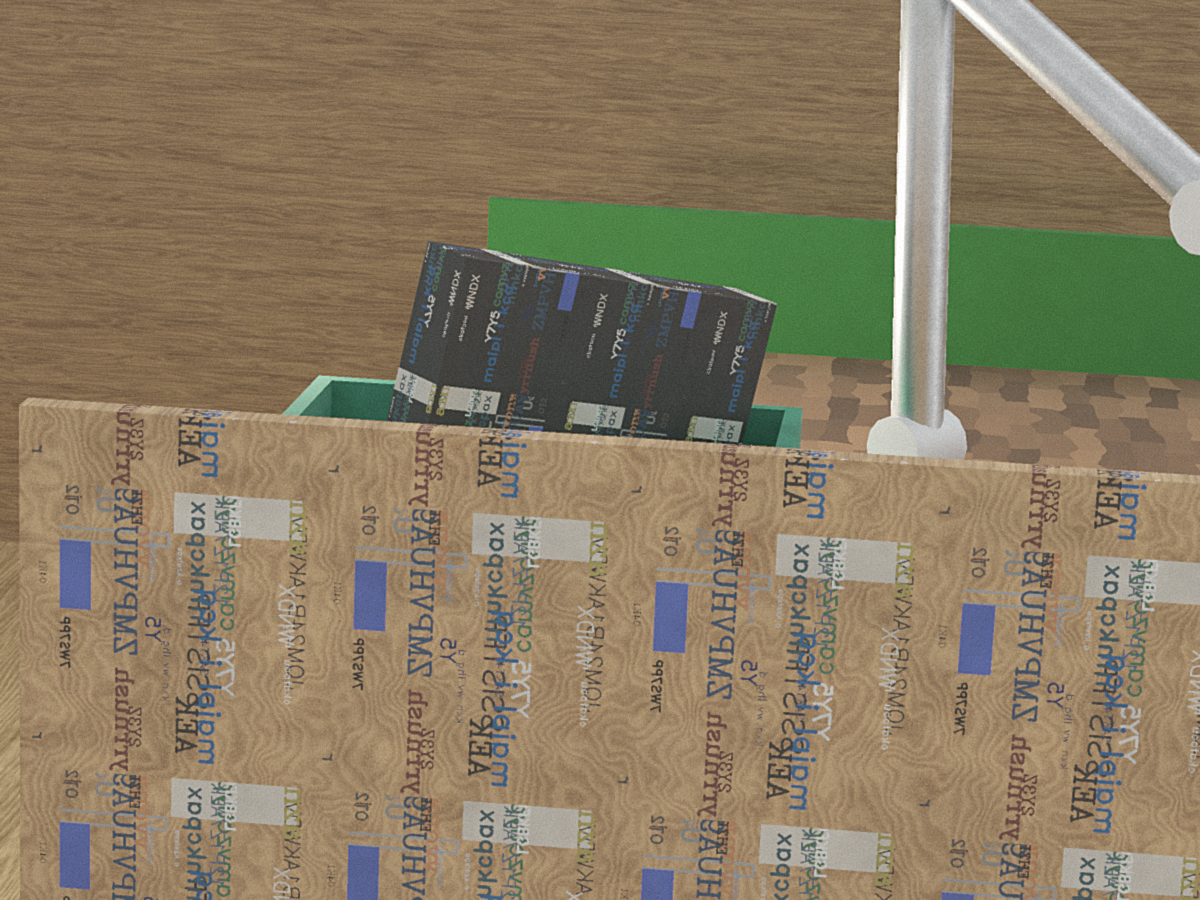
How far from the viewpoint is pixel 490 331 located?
236.3cm

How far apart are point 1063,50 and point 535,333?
0.481m

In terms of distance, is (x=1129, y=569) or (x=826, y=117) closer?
(x=1129, y=569)

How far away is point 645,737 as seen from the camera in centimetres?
189.4

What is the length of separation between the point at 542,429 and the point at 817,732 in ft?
1.940

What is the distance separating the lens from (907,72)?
8.461 feet

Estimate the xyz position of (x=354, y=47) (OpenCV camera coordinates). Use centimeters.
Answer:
(-42.7, -70.1, 553.5)

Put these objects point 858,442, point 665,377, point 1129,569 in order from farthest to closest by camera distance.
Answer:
point 858,442
point 665,377
point 1129,569

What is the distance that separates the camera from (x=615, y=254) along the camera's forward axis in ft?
12.623

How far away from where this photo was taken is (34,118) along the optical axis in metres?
5.655

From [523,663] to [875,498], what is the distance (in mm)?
233

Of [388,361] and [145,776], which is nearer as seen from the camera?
[145,776]

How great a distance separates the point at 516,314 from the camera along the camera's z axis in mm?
2372

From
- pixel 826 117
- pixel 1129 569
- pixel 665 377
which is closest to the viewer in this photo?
pixel 1129 569

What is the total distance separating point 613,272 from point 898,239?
0.282 m

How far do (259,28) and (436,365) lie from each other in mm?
3308

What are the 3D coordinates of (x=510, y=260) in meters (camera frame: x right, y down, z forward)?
(-0.067, -0.141, 2.372)

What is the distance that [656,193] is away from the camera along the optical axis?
5.510 meters

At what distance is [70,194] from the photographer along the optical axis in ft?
18.627

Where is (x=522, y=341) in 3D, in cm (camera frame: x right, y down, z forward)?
(-5.8, -8.1, 238.2)

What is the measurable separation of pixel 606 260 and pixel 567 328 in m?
1.453

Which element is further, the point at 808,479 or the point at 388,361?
the point at 388,361

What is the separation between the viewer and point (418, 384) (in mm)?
2366
